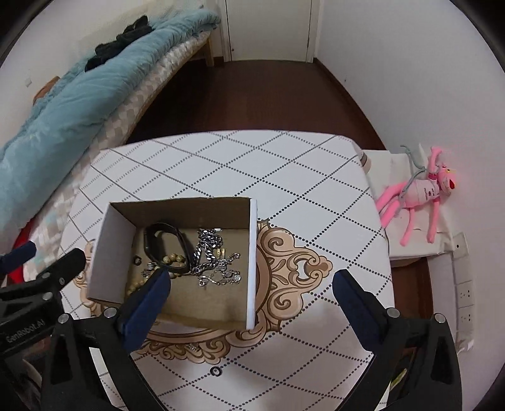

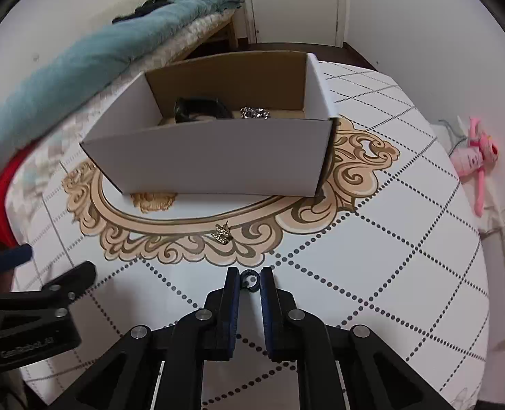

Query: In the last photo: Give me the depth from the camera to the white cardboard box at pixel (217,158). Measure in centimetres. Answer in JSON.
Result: {"estimate_cm": 13}
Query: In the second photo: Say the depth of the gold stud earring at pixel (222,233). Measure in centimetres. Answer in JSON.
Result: {"estimate_cm": 14}
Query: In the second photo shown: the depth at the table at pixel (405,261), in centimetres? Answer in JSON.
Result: {"estimate_cm": 12}
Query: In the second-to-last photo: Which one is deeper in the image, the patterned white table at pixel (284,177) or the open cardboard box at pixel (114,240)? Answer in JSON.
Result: {"estimate": "patterned white table"}
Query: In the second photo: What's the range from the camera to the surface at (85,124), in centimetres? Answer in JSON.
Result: {"estimate_cm": 29}
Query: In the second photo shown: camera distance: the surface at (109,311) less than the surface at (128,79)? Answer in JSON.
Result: {"estimate": true}
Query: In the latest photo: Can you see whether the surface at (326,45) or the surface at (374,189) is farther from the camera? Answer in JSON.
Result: {"estimate": "surface at (326,45)"}
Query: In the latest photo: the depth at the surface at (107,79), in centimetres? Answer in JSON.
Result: {"estimate_cm": 33}
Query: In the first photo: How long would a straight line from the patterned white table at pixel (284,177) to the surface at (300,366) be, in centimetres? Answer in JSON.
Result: {"estimate_cm": 25}
